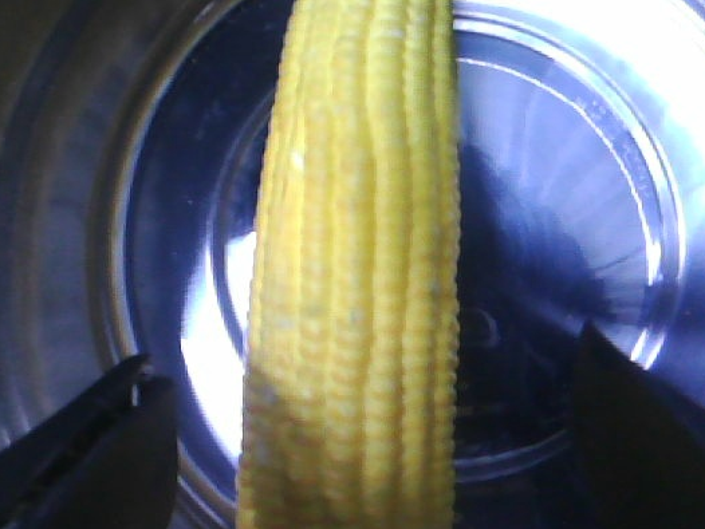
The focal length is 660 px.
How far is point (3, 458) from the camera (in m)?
0.081
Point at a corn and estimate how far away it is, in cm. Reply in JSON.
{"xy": [349, 474], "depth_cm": 11.5}
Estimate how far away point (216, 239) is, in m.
0.177
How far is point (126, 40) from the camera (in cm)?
15.4
